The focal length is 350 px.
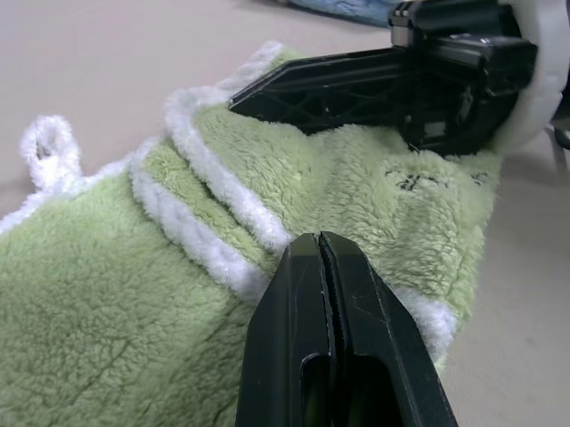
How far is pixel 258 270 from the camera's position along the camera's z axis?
0.09m

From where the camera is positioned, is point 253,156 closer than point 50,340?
No

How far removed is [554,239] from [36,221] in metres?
0.17

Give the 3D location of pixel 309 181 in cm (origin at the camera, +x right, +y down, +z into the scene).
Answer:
(0.8, -1.1, 11.1)

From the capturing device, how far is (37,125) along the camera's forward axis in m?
0.12

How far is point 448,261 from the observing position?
0.09 metres

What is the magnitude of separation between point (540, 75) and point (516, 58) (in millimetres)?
15

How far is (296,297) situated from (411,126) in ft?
0.29

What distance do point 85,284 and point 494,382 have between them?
104 mm

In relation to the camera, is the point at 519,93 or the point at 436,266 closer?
the point at 436,266

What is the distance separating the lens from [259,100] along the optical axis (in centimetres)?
12.5

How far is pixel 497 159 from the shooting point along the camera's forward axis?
13.1 centimetres

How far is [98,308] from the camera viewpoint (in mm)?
81

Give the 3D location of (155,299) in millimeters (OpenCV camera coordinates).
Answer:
(-31, 20, 85)

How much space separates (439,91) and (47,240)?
129 millimetres

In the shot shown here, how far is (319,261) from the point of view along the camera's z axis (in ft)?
0.26

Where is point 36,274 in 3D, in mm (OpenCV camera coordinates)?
(-61, 14, 85)

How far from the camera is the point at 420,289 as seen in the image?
0.267 ft

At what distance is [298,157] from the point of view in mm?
115

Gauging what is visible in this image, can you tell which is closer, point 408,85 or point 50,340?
point 50,340

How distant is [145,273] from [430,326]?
0.07 metres
